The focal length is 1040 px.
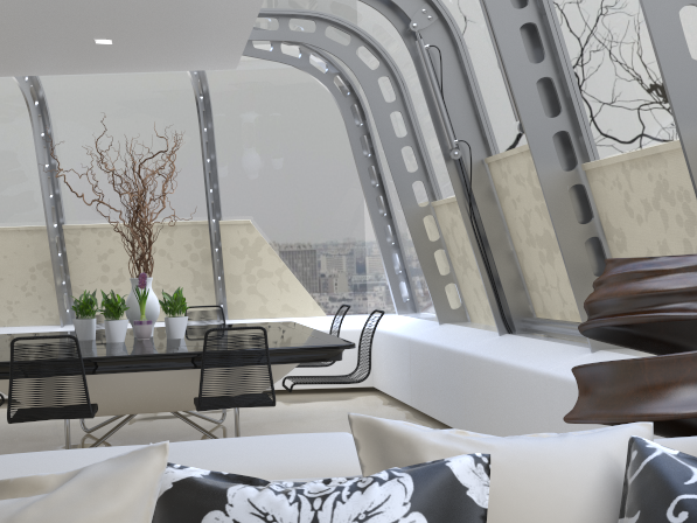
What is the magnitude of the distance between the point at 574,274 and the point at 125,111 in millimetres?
5905

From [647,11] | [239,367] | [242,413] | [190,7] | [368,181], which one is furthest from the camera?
[368,181]

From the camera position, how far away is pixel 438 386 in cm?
765

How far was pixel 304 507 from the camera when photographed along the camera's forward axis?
157cm

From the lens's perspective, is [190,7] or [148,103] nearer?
[190,7]

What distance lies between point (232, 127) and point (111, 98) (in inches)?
45.8

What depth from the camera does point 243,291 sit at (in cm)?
1051

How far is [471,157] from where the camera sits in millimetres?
6827

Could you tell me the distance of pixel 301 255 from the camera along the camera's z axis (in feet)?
34.3

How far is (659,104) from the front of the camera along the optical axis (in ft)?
15.2

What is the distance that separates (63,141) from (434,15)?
4.76m

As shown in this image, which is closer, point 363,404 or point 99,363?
point 99,363

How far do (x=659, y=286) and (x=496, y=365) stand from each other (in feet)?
10.9

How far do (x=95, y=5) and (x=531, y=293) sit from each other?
3.34 metres

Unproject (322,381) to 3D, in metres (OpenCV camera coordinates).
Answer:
(-0.17, 0.82, 7.10)

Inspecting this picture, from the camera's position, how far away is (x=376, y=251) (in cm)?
1040

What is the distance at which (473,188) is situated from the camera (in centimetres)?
690

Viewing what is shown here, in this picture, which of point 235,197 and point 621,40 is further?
point 235,197

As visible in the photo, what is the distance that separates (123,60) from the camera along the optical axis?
8.31m

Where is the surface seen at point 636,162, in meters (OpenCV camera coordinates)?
(1.37, -0.47, 4.87)

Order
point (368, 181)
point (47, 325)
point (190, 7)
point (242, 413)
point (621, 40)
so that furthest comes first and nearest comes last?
point (47, 325) > point (368, 181) > point (242, 413) > point (190, 7) > point (621, 40)

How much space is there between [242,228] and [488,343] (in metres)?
4.06

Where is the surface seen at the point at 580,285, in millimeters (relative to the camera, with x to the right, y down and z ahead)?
(1247, 128, 5488)
